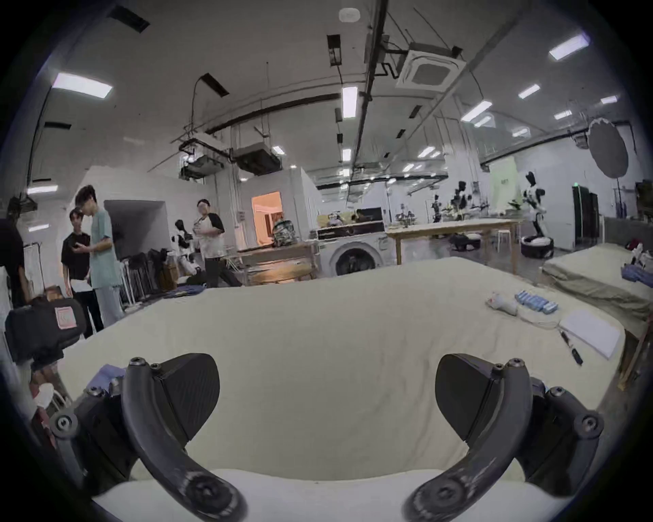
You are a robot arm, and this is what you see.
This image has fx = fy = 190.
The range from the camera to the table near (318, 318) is 64cm.
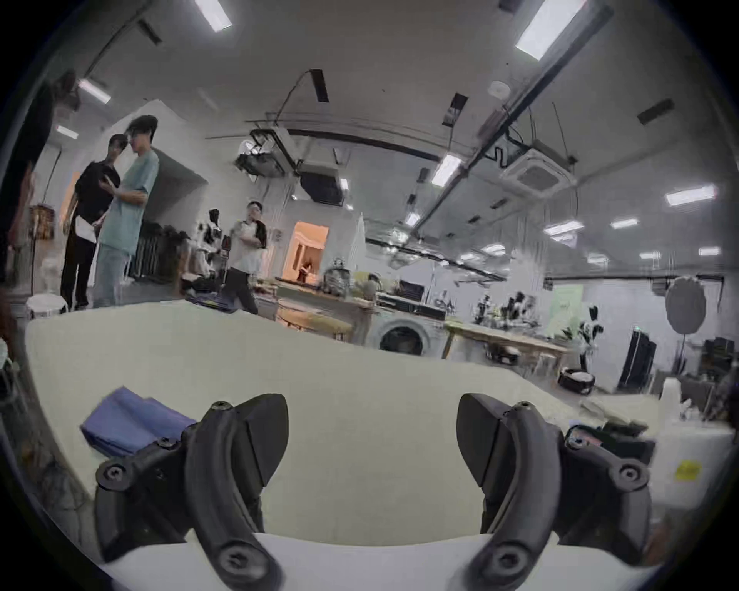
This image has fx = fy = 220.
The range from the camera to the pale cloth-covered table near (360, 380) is 73cm.
